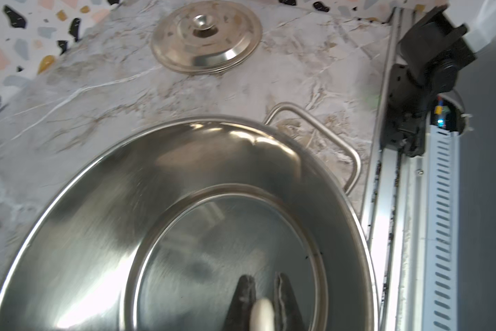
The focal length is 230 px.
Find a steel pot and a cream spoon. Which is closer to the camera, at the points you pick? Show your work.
Steel pot: pixel (89, 249), depth ≈ 22.6 cm
Cream spoon: pixel (262, 324), depth ≈ 7.4 cm
Depths: 7.4 < 22.6
Answer: cream spoon
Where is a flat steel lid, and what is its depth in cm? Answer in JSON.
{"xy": [206, 36], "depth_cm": 53.0}
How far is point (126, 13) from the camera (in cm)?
60.1
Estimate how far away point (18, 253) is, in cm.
16.9
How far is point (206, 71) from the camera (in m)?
0.491
